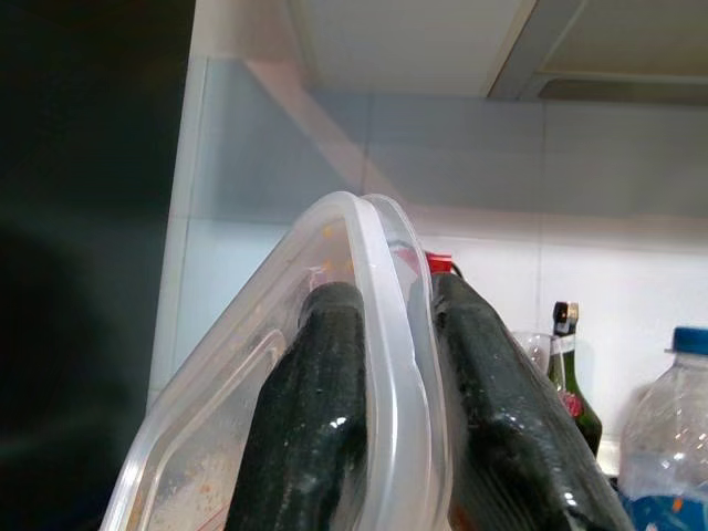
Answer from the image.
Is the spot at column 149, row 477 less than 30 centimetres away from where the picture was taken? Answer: Yes.
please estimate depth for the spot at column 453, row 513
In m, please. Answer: Approximately 0.066 metres.
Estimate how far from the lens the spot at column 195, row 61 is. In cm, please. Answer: Roughly 72.6 centimetres from the viewpoint.
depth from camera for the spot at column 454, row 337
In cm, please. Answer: It's 7.2 centimetres away.
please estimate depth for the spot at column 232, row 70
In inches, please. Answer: The camera is 29.4 inches from the spot at column 232, row 70.
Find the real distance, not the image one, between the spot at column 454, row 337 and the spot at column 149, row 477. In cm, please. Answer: Around 18.6 centimetres, point to point.
